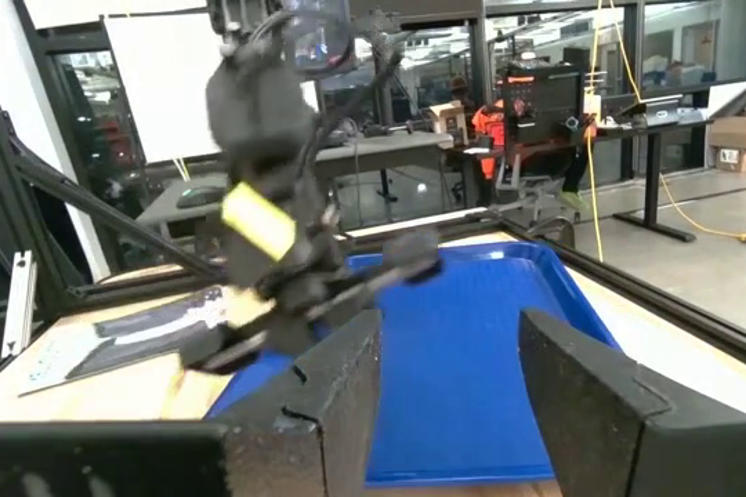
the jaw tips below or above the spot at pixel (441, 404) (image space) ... above
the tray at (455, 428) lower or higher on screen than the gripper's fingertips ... lower
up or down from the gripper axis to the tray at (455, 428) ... down
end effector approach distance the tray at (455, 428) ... 17.9 centimetres
